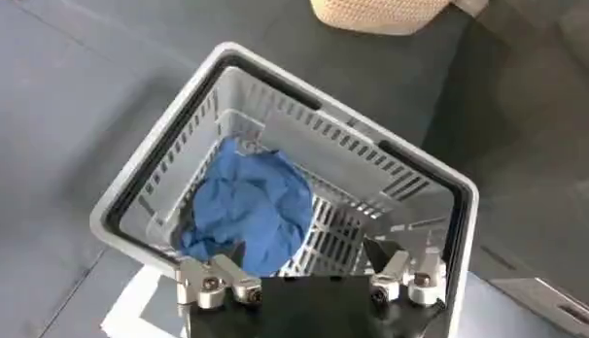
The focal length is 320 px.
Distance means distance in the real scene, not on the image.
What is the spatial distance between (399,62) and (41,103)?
2.506 ft

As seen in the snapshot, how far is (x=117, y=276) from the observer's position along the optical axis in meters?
0.485

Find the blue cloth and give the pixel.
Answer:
(250, 206)

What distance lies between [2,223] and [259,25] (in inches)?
23.69

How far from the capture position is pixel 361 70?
0.765 metres

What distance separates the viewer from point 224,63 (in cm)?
45.3

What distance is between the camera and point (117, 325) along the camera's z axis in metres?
0.461

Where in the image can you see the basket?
(158, 166)

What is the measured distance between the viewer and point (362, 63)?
0.774m

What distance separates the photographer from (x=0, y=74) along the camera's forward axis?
0.552m

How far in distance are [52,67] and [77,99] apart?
0.080 meters

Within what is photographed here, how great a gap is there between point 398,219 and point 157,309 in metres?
0.417

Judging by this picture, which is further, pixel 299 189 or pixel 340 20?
pixel 340 20

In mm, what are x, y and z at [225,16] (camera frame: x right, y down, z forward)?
(-156, -344, 717)

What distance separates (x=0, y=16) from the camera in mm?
600

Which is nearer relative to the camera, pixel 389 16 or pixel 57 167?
pixel 57 167

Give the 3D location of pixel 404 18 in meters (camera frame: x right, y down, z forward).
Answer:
(0.268, -0.365, 0.778)

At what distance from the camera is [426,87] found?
0.789m

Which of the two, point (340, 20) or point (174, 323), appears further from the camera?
point (340, 20)
